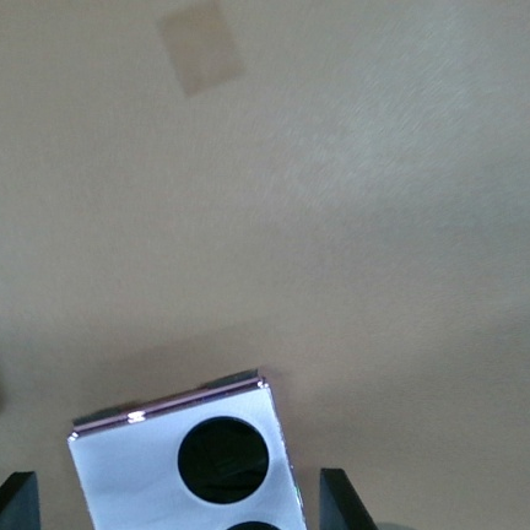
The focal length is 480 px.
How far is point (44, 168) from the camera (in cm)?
17.2
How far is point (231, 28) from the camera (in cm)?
17.0
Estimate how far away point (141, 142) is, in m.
0.172
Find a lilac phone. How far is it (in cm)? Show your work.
Position in the image: (196, 491)
Endpoints: (95, 529), (292, 476)
Apparent size = sqrt((292 - 95)^2 + (529 - 476)^2) = 204 px
Physical size ≈ 7.2 cm
Distance = focal length * physical size / apparent size = 480 * 7.2 / 204 = 16.9 cm
